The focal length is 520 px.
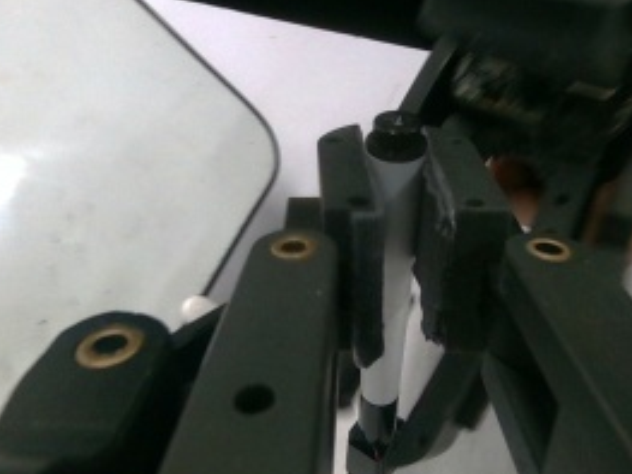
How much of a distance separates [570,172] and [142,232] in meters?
0.16

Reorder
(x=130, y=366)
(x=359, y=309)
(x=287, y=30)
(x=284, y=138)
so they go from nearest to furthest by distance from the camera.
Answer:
(x=130, y=366) < (x=359, y=309) < (x=284, y=138) < (x=287, y=30)

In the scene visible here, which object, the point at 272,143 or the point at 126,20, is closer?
the point at 126,20

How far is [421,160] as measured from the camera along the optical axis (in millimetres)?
102

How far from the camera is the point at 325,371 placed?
0.193ft

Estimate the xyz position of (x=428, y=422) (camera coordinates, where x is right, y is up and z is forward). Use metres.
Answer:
(0.030, -0.048, 0.136)

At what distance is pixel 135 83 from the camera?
0.771ft

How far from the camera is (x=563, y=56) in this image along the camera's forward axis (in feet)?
0.35

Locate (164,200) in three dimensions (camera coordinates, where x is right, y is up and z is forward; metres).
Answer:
(-0.063, 0.015, 0.223)

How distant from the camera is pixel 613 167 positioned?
13.0cm

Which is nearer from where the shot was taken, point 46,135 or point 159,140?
point 46,135

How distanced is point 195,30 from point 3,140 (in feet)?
0.95

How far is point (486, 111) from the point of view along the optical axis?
5.61 inches

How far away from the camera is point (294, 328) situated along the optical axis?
64 mm

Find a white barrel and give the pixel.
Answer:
[390, 205]

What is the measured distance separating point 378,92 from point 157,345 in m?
0.35

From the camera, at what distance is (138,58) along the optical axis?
240mm

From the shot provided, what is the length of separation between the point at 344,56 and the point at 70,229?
0.953 ft
